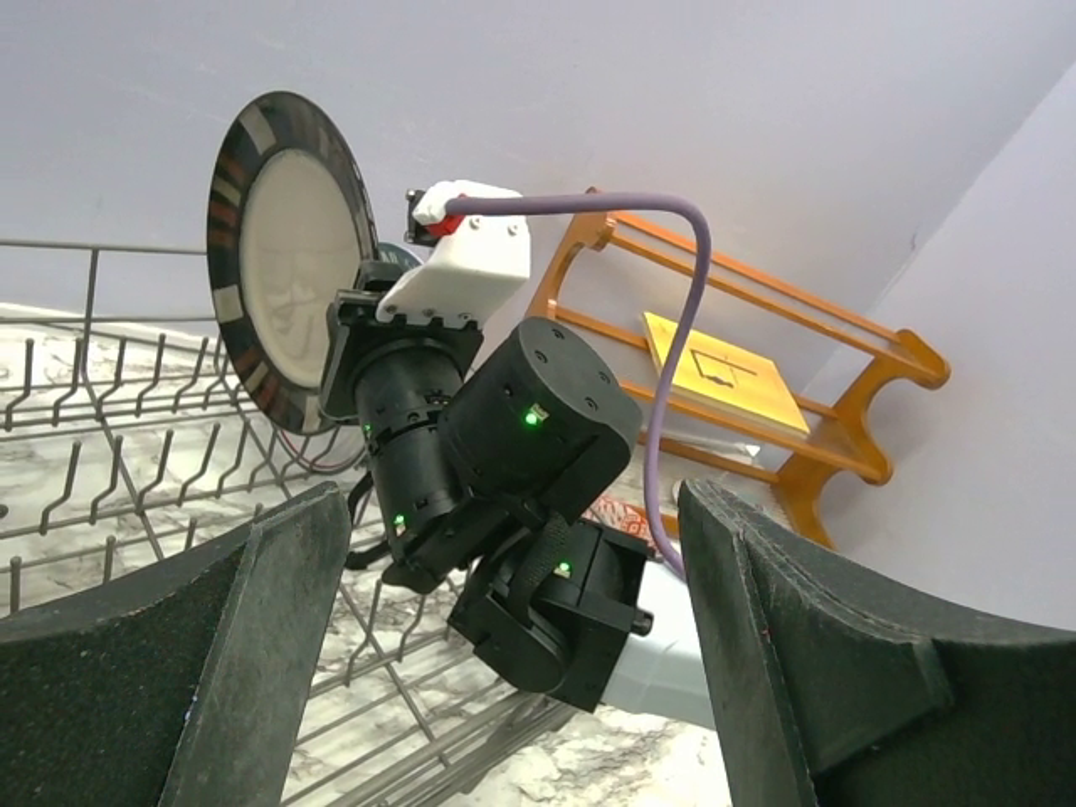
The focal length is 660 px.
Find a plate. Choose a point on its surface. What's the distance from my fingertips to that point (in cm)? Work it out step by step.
Where the fingertips would meet: at (512, 494), depth ~ 14.9 cm
Plate: at (290, 222), depth ~ 45.1 cm
Forward = object depth - fingertip depth = 45.1 - 14.9 = 30.2 cm
Right of the fingertips ~ -16.8 cm
Down from the fingertips ~ -14.9 cm
Distance = sqrt(forward**2 + right**2 + down**2) = sqrt(30.2**2 + (-16.8)**2 + (-14.9)**2) = 37.6 cm
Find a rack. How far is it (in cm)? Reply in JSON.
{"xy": [838, 424], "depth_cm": 93.1}
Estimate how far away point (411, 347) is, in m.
0.340
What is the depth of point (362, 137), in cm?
64.2
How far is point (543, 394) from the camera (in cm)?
24.7
